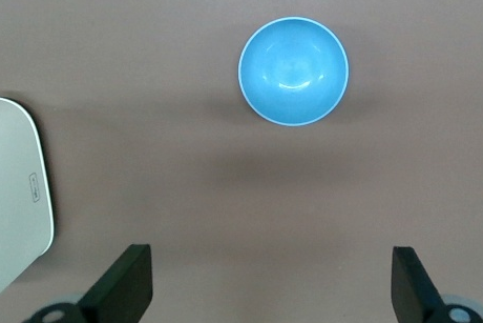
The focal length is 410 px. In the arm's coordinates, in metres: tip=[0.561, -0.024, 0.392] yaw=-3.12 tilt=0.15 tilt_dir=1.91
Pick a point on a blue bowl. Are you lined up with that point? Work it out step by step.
Blue bowl: pixel (292, 67)
Spot straight below the gripper: (277, 82)
Error right in the picture: about 0.020 m
Error up in the picture: about 0.020 m
Picture right, in the arm's axes = (cos(yaw), sin(yaw)) = (cos(-3.12), sin(-3.12)) = (-1.000, -0.022)
Picture up, in the arm's axes = (-sin(yaw), cos(yaw)) = (0.022, -1.000)
Move = error right * picture right + error up * picture up = 0.020 * (-1.000, -0.022) + 0.020 * (0.022, -1.000) = (-0.020, -0.020) m
Target = tip + move = (0.561, -0.024) + (-0.020, -0.020) = (0.541, -0.044) m
Distance to move = sqrt((-0.020)^2 + (-0.020)^2) = 0.028 m
Lined up (within 0.02 m)? 0.028 >= 0.02, so no
